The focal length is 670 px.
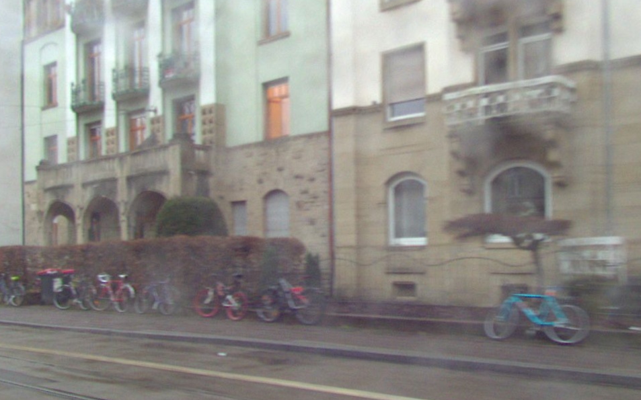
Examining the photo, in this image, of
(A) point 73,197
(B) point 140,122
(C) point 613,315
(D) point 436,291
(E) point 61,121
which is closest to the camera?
(C) point 613,315

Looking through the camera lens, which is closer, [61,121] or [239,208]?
[239,208]

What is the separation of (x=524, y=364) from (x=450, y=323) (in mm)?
2771

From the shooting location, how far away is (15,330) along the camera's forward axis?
15.7m

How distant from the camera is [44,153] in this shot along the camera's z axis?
3292 cm

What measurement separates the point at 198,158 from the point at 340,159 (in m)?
5.81

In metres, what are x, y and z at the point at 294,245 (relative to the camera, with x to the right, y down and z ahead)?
(-0.74, 1.30, 19.34)

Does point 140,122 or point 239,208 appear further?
point 140,122

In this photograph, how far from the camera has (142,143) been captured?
2764 cm

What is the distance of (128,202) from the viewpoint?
81.2ft

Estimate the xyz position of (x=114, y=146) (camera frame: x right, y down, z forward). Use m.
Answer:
(-8.61, -2.12, 28.06)

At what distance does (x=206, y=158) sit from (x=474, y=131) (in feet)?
35.0

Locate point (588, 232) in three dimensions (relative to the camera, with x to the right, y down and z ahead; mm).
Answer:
(6296, 753, 15829)

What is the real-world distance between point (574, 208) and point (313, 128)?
8.88 metres

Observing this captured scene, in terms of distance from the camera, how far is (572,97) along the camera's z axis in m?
16.1

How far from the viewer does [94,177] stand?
26.1 m

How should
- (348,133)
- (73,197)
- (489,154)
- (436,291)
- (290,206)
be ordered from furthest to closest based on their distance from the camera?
1. (73,197)
2. (290,206)
3. (348,133)
4. (436,291)
5. (489,154)

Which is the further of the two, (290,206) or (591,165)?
(290,206)

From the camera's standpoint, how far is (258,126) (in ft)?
77.1

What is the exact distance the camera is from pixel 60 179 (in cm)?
2773

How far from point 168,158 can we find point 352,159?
6.87m

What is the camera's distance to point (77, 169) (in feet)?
88.6

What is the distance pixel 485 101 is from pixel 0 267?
1663cm
